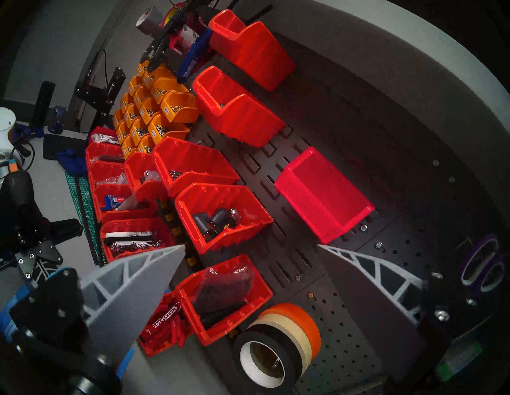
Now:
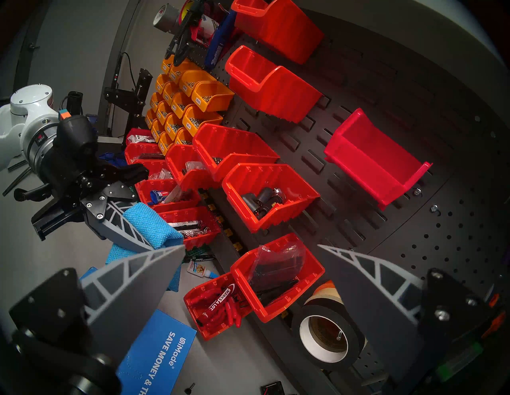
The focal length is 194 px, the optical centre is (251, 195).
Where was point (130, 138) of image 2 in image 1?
[94, 136]
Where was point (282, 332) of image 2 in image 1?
[227, 354]
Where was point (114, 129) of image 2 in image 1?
[82, 121]
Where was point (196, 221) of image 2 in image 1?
[150, 232]
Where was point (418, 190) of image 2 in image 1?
[365, 227]
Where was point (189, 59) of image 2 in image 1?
[166, 65]
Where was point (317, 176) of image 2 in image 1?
[273, 202]
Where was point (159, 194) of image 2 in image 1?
[114, 199]
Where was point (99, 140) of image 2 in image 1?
[63, 134]
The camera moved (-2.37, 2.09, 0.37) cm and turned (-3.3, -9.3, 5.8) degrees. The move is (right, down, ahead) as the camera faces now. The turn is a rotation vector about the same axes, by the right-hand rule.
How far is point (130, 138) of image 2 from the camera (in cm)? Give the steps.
In image 1: (94, 136)
Lens distortion: too large to triangulate
Estimated depth: about 69.2 cm
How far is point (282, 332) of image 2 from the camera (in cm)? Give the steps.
In image 1: (227, 354)
Lens distortion: too large to triangulate
Estimated depth: about 42.8 cm
